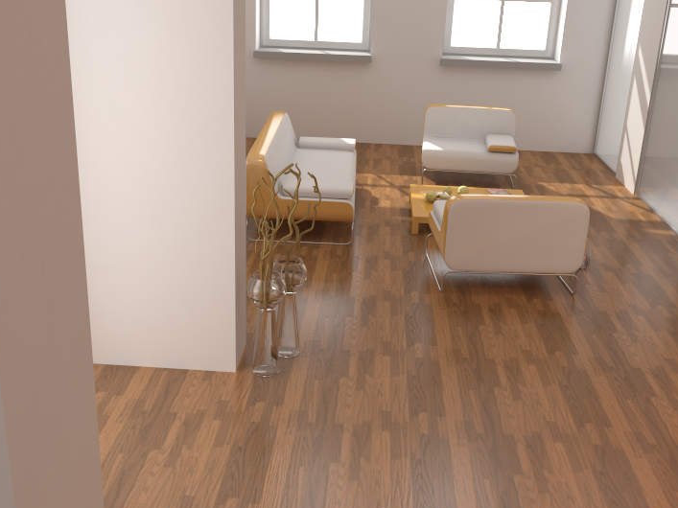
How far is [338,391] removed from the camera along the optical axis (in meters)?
4.31

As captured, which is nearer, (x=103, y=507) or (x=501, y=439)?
(x=103, y=507)

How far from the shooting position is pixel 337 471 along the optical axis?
364 cm

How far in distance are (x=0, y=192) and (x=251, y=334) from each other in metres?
3.43

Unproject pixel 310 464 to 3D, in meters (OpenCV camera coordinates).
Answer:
(-0.13, 0.92, 3.68)

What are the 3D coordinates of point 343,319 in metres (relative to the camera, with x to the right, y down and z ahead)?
(0.03, 0.40, 5.17)

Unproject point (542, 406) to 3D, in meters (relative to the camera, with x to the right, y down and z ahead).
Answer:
(1.02, 0.77, 4.25)

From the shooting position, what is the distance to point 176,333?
4.41 m

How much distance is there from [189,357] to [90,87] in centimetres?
145

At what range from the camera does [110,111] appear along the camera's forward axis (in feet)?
13.3

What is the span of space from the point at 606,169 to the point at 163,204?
20.7 ft

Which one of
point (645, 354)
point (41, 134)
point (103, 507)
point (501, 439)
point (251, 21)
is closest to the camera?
point (41, 134)

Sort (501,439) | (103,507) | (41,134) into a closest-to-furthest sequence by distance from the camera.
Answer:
(41,134), (103,507), (501,439)

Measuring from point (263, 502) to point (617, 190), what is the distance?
606cm

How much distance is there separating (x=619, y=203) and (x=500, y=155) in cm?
118

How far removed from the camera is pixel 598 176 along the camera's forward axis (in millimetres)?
8889

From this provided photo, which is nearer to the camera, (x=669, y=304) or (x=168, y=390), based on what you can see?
(x=168, y=390)

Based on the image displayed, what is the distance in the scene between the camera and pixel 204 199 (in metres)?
4.16

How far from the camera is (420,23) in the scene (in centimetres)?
958

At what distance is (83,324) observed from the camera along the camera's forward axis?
6.68 feet

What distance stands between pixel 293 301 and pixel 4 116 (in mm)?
3100

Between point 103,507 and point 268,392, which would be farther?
point 268,392

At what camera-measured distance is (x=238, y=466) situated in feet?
11.9
